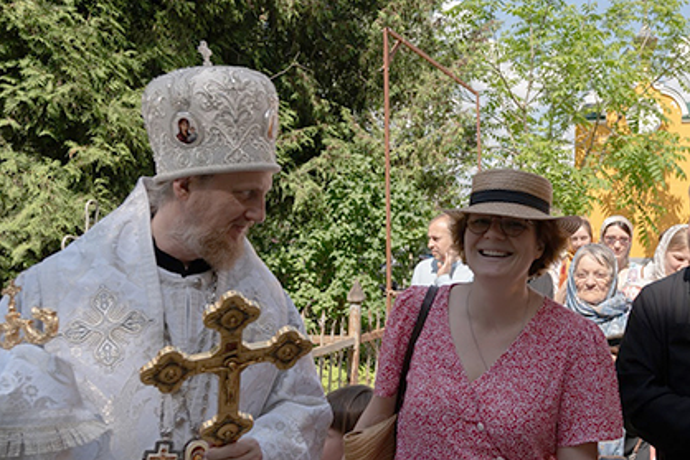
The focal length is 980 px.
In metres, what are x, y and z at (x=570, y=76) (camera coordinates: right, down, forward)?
(3.72, -2.52, 16.02)

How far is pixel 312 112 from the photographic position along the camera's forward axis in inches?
770

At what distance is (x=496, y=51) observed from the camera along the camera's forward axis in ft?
55.3

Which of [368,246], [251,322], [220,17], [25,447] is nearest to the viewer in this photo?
[25,447]

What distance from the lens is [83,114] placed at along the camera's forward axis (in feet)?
56.9

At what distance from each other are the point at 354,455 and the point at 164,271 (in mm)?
746

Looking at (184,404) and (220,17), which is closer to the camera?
(184,404)

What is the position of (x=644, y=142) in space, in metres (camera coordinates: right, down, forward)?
(5.36, -1.57, 17.19)

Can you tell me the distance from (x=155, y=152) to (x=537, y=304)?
1.09m

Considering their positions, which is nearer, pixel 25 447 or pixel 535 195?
pixel 25 447

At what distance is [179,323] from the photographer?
2478mm

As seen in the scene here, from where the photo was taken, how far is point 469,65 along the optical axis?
1857 centimetres

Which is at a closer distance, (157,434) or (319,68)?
(157,434)

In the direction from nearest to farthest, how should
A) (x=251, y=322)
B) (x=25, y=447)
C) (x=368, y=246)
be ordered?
(x=25, y=447)
(x=251, y=322)
(x=368, y=246)

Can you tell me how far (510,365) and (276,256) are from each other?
15.5m

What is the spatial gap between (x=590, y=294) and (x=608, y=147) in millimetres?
11953

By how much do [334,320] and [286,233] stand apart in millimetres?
3840

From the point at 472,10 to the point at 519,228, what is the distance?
14722mm

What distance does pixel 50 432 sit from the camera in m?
1.95

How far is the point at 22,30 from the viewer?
55.2 feet

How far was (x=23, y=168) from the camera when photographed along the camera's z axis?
57.3 ft

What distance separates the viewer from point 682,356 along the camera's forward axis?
2.87 m

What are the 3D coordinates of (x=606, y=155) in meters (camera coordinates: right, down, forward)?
(4.74, -1.34, 17.45)
